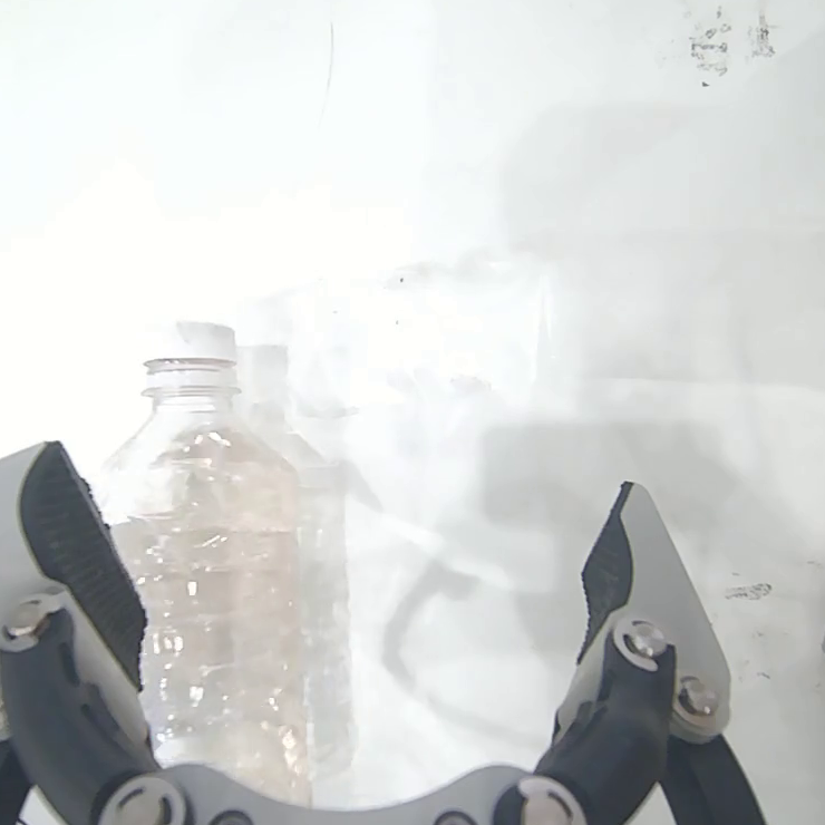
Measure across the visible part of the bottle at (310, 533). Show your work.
Physical size ~ 16.1 cm
Opposite edges: (276, 346), (352, 756)
Size in the image = sqrt((352 - 276)**2 + (756 - 346)**2) = 417 px
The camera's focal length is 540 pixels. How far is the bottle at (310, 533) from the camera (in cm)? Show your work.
Distance from the camera = focal length * physical size / size in the image = 540 * 16.1 / 417 = 20.8 cm
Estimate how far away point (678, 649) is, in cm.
8.4
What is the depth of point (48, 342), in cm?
22.7
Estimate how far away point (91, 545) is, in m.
0.098
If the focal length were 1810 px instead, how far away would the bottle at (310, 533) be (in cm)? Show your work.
Distance from the camera = focal length * physical size / size in the image = 1810 * 16.1 / 417 = 69.9 cm
